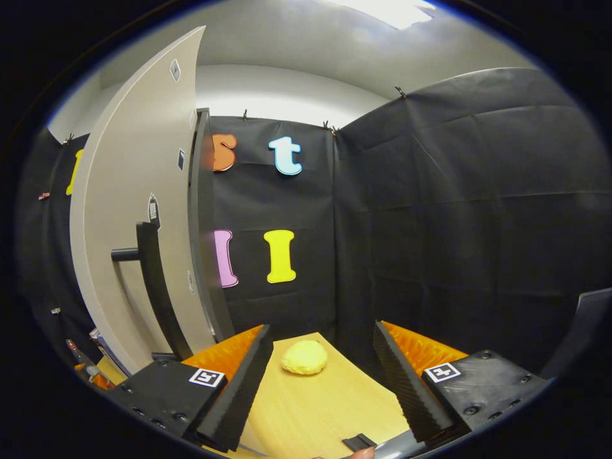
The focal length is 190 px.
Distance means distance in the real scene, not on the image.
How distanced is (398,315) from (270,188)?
810 millimetres

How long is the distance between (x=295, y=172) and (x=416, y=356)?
88.0 cm

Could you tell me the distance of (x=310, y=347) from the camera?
497mm

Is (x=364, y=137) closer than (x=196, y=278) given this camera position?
No

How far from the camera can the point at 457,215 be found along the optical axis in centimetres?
45.8

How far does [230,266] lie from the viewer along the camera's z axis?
2.560 ft

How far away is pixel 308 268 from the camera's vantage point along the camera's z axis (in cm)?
90.3

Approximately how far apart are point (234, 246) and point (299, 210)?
345mm

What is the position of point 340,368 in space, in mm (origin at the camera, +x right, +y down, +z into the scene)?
(100, 488, 436)

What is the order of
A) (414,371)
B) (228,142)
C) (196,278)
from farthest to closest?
(228,142), (196,278), (414,371)

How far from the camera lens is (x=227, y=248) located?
2.550 feet

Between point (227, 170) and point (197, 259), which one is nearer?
point (197, 259)

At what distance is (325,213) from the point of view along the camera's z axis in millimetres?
927

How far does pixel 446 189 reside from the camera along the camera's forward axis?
1.587 ft

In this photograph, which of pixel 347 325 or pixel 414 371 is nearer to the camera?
pixel 414 371

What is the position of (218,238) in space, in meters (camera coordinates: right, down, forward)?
(-0.375, 0.038, 0.761)

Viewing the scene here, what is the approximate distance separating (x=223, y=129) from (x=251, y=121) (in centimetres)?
14.2

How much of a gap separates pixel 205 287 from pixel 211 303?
42 mm

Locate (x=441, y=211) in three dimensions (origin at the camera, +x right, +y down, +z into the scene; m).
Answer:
(0.435, -0.078, 0.507)

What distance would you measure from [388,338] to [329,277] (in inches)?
33.83

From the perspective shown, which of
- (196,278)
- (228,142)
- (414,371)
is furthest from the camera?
(228,142)

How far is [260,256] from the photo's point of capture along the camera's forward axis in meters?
0.83

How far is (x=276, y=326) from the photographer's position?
84.0cm
